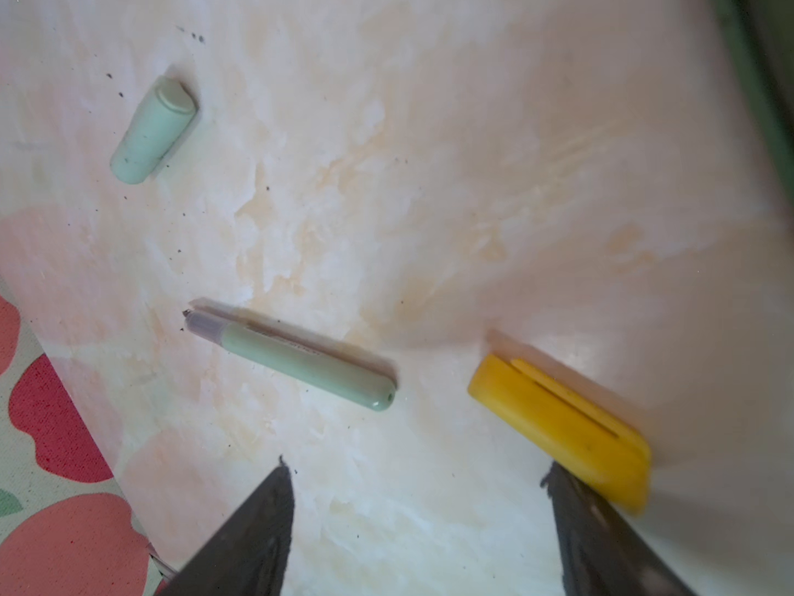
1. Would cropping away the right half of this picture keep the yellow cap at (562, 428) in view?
no
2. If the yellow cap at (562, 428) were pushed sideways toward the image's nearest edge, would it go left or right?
right
